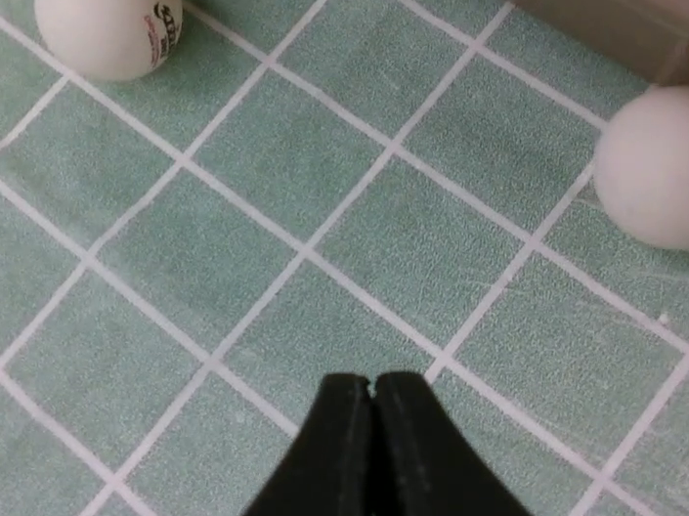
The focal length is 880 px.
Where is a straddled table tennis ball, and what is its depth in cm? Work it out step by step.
Position in the image: (680, 181)
Endpoints: (682, 86), (682, 249)
Span in pixels = 249 − 86 = 163 px
True span ≈ 3.9 cm
Depth = focal length × true span / span in pixels = 880 × 3.9 / 163 = 21.1 cm
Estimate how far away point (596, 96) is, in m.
0.250
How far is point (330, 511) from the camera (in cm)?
8.2
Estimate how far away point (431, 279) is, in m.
0.240
